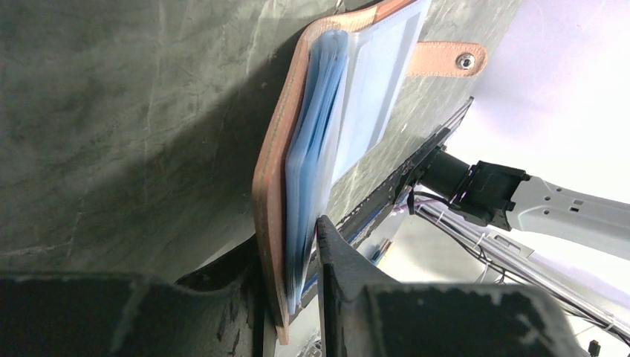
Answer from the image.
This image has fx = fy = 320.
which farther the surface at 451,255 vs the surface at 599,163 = The surface at 451,255.
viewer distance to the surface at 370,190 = 33 cm.
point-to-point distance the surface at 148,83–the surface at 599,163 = 79 cm.
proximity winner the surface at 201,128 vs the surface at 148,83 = The surface at 148,83.
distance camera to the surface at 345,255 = 9 cm.
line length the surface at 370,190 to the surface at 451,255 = 82 cm.
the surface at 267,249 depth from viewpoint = 9 cm.
